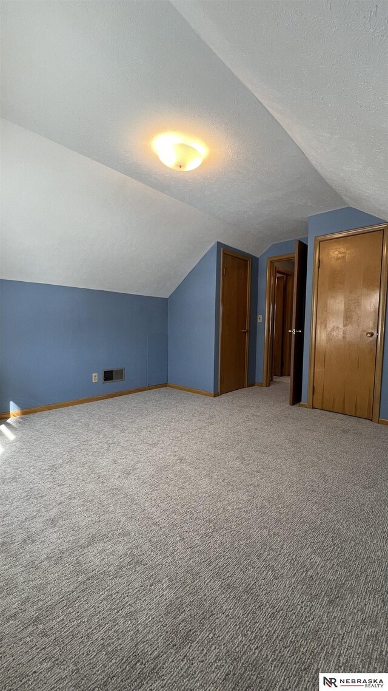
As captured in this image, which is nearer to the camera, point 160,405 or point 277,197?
point 277,197

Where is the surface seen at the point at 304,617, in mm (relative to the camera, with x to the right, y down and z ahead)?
(388, 952, 1024)

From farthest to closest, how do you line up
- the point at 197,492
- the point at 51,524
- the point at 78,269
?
the point at 78,269 > the point at 197,492 > the point at 51,524

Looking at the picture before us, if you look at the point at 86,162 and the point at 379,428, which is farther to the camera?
the point at 379,428

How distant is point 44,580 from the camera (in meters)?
1.17

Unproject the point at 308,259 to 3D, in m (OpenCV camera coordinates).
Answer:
(1.44, -1.08, 3.66)

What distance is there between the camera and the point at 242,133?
202cm

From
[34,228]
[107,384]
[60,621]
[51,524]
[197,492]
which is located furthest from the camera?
[107,384]

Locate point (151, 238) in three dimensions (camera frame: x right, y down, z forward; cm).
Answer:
(-52, -131, 359)

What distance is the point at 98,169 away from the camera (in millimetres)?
2533

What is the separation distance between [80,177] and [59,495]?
2.50 meters

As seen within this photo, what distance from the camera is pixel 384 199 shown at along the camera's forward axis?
2.33 m

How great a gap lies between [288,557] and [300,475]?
2.57 ft

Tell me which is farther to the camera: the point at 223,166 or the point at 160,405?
the point at 160,405

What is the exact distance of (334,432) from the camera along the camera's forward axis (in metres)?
2.83

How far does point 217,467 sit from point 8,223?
276 cm

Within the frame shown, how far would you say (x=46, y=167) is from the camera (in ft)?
7.75

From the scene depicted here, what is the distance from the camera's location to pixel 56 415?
10.9 feet

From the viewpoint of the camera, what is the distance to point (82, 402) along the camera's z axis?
379 cm

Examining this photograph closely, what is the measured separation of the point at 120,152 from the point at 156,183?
564mm

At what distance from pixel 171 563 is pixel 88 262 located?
3.11 metres

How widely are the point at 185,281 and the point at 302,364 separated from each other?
2123 millimetres

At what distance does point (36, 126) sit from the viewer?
6.65 feet
